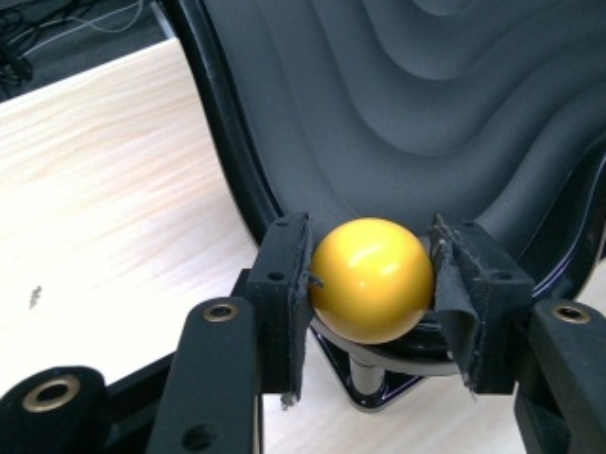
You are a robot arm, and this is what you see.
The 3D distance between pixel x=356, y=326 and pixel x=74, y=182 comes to 30.4 cm.
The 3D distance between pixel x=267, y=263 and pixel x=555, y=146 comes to 13.8 cm.
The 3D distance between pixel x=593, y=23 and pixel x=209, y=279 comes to 24.3 cm.
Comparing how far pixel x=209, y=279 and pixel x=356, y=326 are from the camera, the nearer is pixel x=356, y=326.
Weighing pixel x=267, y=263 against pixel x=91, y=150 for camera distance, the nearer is pixel x=267, y=263.
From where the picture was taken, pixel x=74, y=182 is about 32.6 cm away.
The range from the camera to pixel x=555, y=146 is 15.7 cm.
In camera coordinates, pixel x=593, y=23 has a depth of 17.1 cm.
